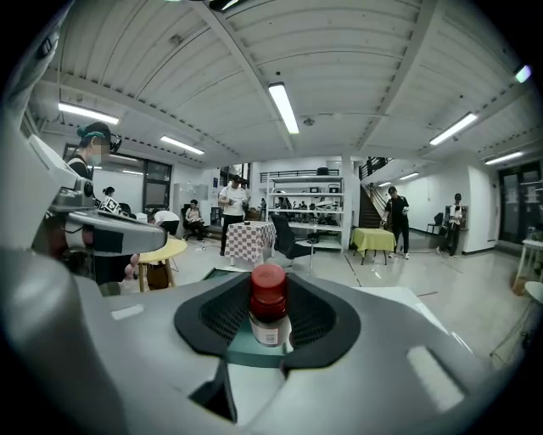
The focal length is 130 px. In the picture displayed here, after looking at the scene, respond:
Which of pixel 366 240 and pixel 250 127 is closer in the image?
pixel 366 240

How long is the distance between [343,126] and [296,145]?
4.802ft

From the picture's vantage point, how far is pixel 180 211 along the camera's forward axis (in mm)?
3917

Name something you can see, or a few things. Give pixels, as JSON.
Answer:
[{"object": "small bottle", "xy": [268, 307]}]

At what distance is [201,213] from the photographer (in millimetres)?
4726

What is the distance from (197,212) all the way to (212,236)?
94.7cm

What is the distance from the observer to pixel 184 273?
1778 mm

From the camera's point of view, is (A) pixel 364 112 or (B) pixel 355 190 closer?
(A) pixel 364 112

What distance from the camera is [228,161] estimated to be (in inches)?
178.76

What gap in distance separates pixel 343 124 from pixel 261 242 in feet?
9.575

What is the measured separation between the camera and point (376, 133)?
2.228 meters

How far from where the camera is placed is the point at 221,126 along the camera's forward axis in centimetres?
250.8

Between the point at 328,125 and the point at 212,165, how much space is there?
4415 mm

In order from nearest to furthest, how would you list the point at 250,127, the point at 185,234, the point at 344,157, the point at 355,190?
the point at 250,127 → the point at 344,157 → the point at 185,234 → the point at 355,190

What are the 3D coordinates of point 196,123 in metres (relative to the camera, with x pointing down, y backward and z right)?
(-1.986, -2.292, -1.642)

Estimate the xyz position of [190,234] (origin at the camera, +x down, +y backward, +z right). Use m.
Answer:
(0.697, -3.823, -2.631)

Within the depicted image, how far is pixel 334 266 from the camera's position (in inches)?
87.01

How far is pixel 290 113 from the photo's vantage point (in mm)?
1680
